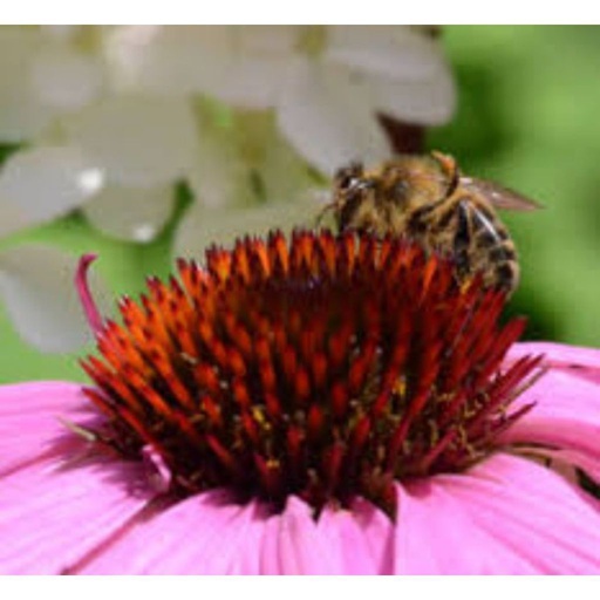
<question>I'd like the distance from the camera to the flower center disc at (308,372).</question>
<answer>Approximately 18.2 centimeters.</answer>
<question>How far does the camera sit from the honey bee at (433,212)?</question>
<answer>Roughly 20.1 centimeters from the viewpoint.</answer>
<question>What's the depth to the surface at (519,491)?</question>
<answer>That's 17.8 centimeters.</answer>
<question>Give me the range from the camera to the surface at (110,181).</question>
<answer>I'd say 24.6 centimeters.</answer>
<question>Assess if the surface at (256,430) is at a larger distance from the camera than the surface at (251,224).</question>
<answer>No</answer>
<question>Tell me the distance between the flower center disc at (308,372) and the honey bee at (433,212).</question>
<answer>roughly 2.4 centimeters</answer>
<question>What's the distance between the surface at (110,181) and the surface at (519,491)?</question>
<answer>About 7.9 centimeters apart.</answer>
